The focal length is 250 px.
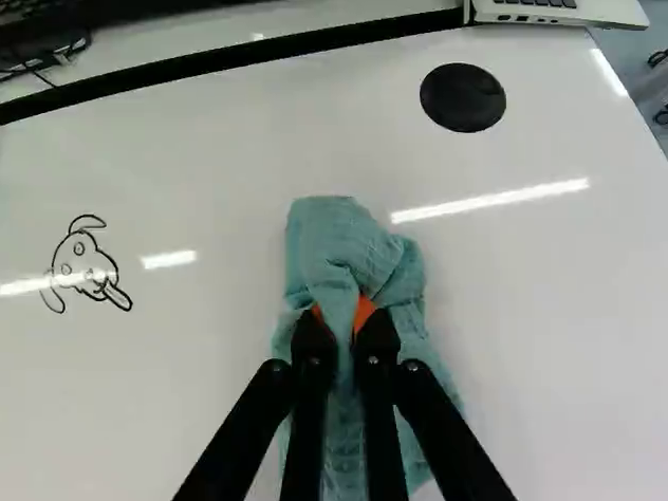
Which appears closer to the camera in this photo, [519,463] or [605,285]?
[519,463]

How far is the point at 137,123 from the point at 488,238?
37.2 centimetres

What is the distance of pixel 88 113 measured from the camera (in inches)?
11.00

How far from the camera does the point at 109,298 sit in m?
0.226

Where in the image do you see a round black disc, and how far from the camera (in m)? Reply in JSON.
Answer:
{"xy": [464, 97], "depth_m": 0.267}

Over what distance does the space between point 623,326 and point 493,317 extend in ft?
0.378

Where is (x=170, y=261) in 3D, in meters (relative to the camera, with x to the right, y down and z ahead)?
(-0.148, 0.010, 0.233)

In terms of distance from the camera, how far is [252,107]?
0.274 metres

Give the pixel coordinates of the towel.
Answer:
[350, 245]

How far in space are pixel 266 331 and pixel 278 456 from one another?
0.305ft

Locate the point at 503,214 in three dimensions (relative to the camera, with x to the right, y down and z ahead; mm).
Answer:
(160, -34, 232)

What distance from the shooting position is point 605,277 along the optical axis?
0.696 feet

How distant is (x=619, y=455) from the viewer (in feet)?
0.570

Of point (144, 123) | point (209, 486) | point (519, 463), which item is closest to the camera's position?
point (209, 486)

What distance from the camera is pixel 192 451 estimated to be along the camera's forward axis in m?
0.185

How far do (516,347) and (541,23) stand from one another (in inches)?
14.87

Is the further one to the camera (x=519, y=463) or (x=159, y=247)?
(x=159, y=247)

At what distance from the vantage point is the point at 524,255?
22.1cm

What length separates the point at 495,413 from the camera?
18.7cm
